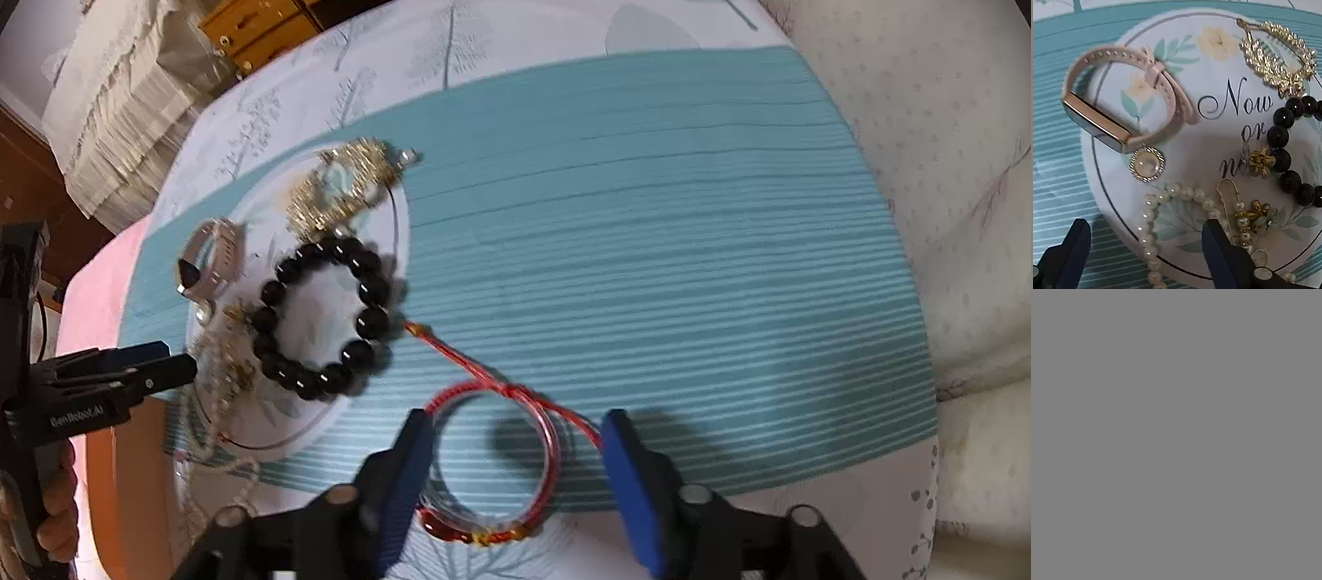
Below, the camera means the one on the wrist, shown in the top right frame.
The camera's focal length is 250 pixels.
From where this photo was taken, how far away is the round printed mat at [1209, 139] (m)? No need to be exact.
0.15 m
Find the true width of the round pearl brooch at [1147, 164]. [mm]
19 mm
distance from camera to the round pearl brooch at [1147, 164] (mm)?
143 mm
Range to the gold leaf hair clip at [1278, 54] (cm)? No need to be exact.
17 cm
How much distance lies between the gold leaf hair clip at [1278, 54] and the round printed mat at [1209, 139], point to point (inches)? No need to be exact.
4 in
